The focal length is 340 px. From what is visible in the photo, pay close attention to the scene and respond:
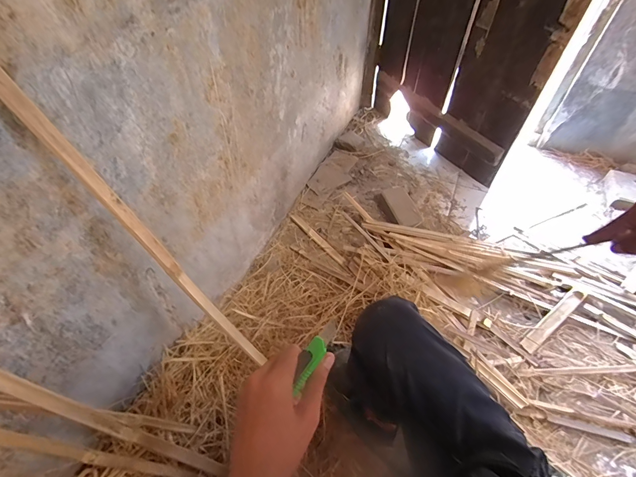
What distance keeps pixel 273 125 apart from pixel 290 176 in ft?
0.873

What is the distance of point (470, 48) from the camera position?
1.275 meters

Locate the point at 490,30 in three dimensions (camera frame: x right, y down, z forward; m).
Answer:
(0.600, -0.721, 1.178)

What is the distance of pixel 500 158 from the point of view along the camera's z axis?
1.359 m

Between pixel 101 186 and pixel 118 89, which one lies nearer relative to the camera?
pixel 101 186

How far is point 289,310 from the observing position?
103.5 centimetres

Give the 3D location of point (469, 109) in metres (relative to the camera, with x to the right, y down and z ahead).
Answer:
(0.622, -0.530, 1.398)

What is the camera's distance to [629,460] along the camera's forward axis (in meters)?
0.841

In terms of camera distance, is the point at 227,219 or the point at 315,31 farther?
the point at 315,31

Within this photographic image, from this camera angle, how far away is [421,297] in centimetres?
102.6

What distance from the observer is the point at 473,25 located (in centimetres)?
123.1

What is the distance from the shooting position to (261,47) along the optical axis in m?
0.838

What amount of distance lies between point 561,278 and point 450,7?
1.065 metres

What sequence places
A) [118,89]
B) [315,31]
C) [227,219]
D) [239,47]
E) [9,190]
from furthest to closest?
[315,31]
[227,219]
[239,47]
[118,89]
[9,190]

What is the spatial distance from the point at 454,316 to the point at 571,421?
1.229ft

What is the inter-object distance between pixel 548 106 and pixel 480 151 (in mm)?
446

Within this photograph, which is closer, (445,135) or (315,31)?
(315,31)

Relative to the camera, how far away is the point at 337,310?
1.037m

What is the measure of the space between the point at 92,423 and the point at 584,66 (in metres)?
1.905

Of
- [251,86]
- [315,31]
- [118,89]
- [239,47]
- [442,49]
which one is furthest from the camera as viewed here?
[442,49]

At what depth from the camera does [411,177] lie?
1.484m

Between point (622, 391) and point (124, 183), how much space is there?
132.7 cm

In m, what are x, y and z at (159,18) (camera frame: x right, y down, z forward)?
(-0.258, -0.358, 0.554)
